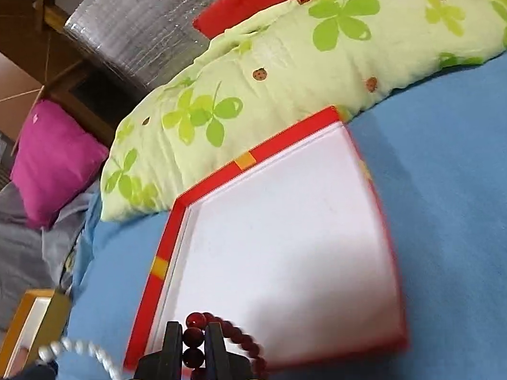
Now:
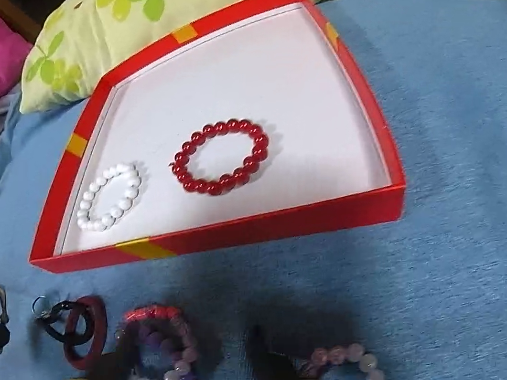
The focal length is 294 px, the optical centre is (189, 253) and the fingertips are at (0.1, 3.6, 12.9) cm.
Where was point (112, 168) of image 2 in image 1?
[192, 288]
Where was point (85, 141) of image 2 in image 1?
[167, 262]
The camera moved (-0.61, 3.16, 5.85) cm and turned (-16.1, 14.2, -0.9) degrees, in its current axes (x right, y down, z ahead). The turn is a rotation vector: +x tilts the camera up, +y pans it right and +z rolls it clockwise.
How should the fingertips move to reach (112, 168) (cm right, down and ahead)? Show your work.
In image 1: (192, 288)
Lens distortion: too large to triangulate
Estimated depth ≈ 23.9 cm
Right of the camera ≈ -6.7 cm
Down from the camera ≈ -7.3 cm
Offset = (right, down, depth) - fingertips = (-6.7, -7.3, 23.9) - (0.1, 3.6, 12.9) = (-6.8, -10.9, 11.0) cm
Between the fingers? no
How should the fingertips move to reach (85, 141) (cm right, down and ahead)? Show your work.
In image 1: (167, 262)
Lens distortion: too large to triangulate
Estimated depth ≈ 29.6 cm
Right of the camera ≈ -11.6 cm
Down from the camera ≈ -12.5 cm
Offset = (right, down, depth) - fingertips = (-11.6, -12.5, 29.6) - (0.1, 3.6, 12.9) = (-11.7, -16.1, 16.7) cm
Between the fingers? no
